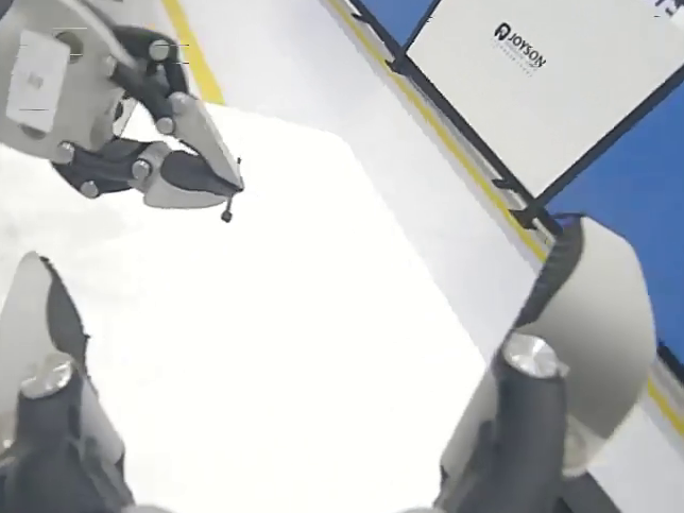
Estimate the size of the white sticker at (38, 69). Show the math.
Physical size ≈ 3.9 cm
Endpoints: (24, 125), (48, 35)
Size in the image = sqrt((48 - 24)^2 + (125 - 35)^2) = 93 px
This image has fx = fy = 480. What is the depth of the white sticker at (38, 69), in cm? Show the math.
Distance from the camera = focal length * physical size / size in the image = 480 * 3.9 / 93 = 20.1 cm
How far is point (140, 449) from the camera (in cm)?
29.9
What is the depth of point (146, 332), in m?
0.355
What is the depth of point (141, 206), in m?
0.435
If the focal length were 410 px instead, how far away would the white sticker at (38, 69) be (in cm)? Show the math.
Distance from the camera = focal length * physical size / size in the image = 410 * 3.9 / 93 = 17.2 cm
